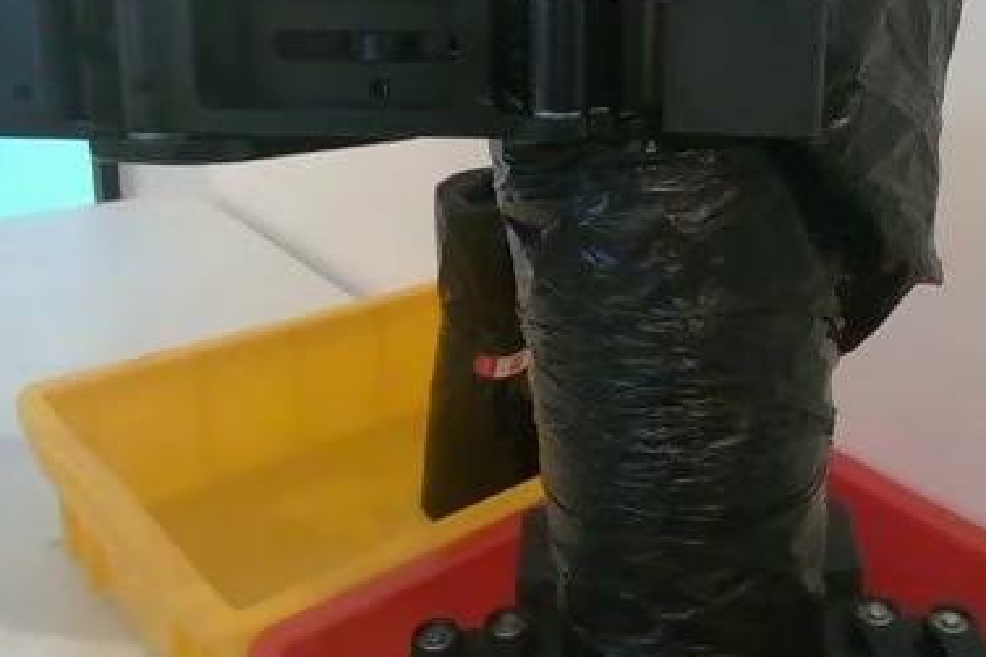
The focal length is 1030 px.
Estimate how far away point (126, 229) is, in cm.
70.8
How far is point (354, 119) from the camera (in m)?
0.112
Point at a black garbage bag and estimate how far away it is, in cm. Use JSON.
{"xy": [697, 278], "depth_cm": 12.6}
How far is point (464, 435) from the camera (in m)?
0.432
